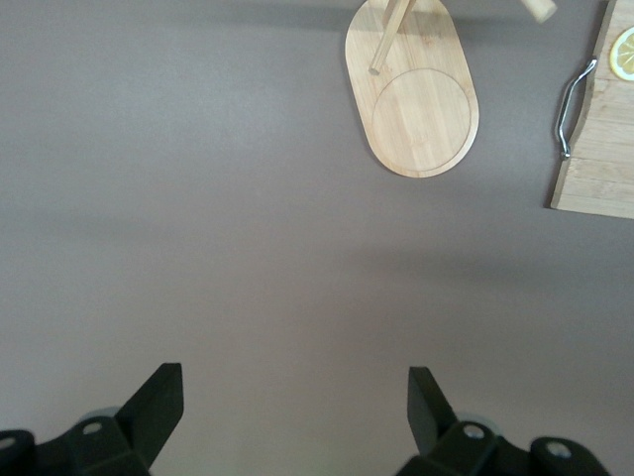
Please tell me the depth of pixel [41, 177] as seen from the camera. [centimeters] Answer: Approximately 51.4 centimeters.
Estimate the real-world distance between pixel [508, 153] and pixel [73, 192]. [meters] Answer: I get 0.576 meters.
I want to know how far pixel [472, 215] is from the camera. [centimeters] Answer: About 50.3 centimeters.
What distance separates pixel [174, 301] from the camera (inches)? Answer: 21.7 inches.
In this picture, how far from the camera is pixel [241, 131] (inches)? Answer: It's about 19.2 inches away.
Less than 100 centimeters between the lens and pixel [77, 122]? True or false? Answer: true
